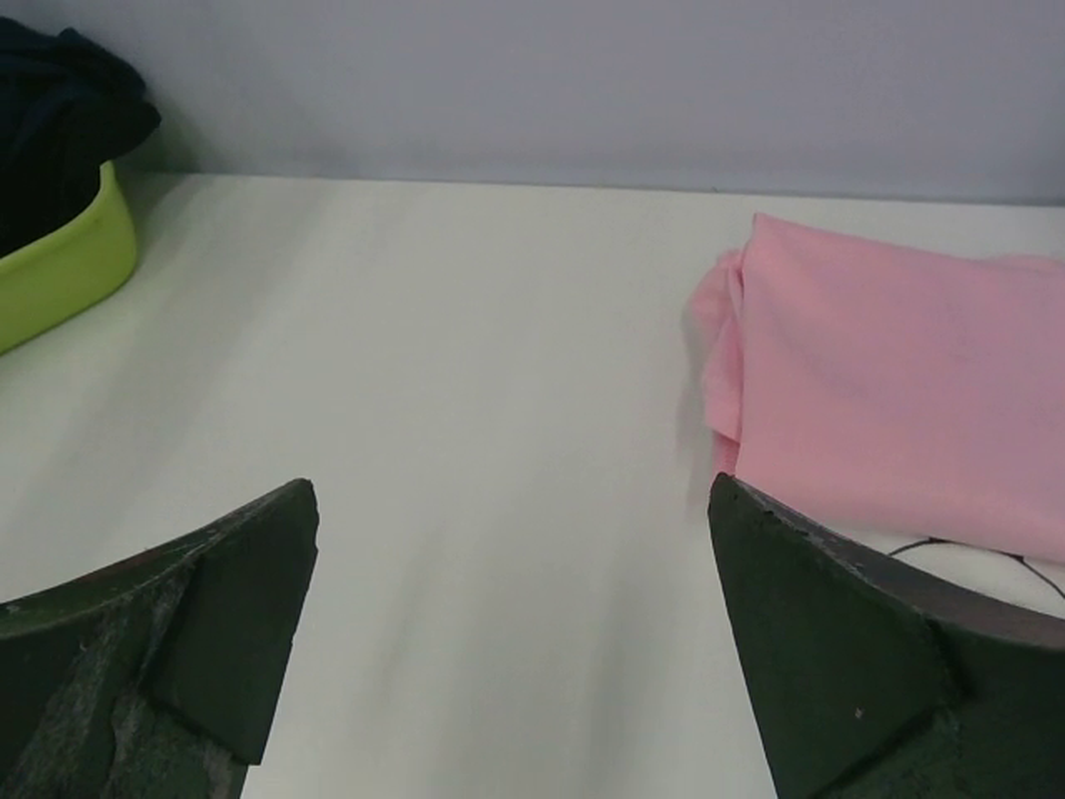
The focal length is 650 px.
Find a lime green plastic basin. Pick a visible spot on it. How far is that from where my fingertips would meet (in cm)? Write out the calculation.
Where the fingertips would meet: pixel (516, 493), depth ~ 14.9 cm
Lime green plastic basin: pixel (72, 267), depth ~ 52.6 cm
Forward = object depth - fingertip depth = 52.6 - 14.9 = 37.7 cm
Right of the fingertips ~ -37.2 cm
Down from the fingertips ~ -13.3 cm
Straight-line distance = sqrt(forward**2 + right**2 + down**2) = sqrt(37.7**2 + (-37.2)**2 + (-13.3)**2) = 54.6 cm
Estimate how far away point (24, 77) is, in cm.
56.9
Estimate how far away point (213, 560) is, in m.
0.097
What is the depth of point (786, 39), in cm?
45.4
